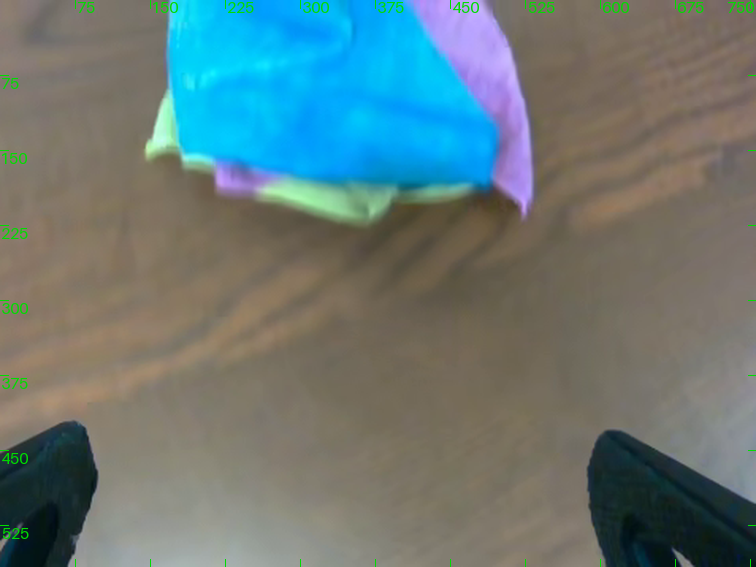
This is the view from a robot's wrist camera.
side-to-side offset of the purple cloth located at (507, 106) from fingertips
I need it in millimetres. Right: 97 mm
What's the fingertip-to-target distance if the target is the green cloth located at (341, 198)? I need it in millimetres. 224 mm
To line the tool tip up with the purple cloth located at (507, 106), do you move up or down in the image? Up
